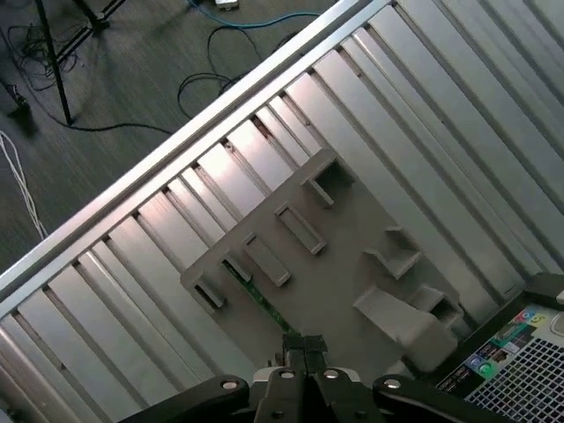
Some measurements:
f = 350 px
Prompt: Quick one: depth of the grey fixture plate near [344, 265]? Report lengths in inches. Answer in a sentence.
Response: From where the picture was taken, the grey fixture plate near [344, 265] is about 14.2 in away.

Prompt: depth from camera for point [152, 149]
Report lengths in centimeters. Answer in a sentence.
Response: The z-distance from the camera to point [152, 149] is 118.3 cm.

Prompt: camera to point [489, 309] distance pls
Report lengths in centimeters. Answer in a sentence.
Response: Looking through the camera, point [489, 309] is about 37.1 cm away.

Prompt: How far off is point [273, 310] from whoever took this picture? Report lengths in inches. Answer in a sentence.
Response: Relative to the camera, point [273, 310] sits at a depth of 13.8 in.

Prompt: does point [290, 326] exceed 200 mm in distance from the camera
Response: yep

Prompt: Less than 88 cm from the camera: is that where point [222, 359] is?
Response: yep

